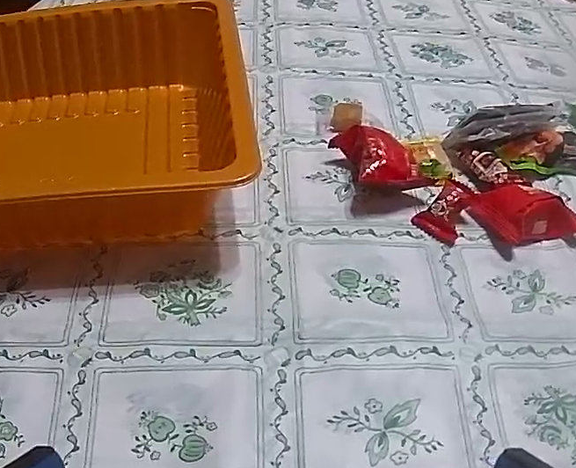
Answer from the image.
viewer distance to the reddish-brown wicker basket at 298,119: not in view
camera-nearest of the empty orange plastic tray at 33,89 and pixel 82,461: pixel 82,461
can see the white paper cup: no
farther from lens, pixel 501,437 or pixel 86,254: pixel 86,254
